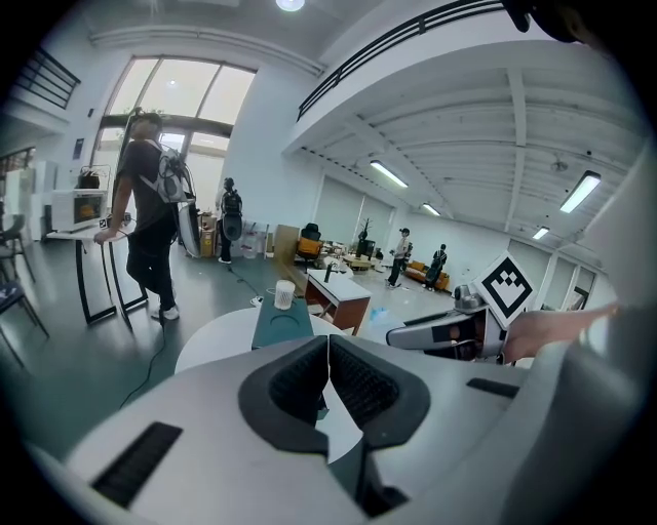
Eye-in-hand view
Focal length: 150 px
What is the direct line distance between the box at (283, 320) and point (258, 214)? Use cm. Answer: Approximately 350 cm.
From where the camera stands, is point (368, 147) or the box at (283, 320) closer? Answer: The box at (283, 320) is closest.
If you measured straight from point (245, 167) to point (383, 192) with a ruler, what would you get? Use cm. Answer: It's about 446 cm.
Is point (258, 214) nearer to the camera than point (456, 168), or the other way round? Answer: Looks like point (456, 168).
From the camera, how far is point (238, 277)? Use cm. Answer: Roughly 213 cm from the viewpoint.
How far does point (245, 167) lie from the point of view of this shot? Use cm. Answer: It's about 287 cm away.
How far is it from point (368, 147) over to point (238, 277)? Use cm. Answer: I get 330 cm.
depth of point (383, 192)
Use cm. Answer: Roughly 519 cm.
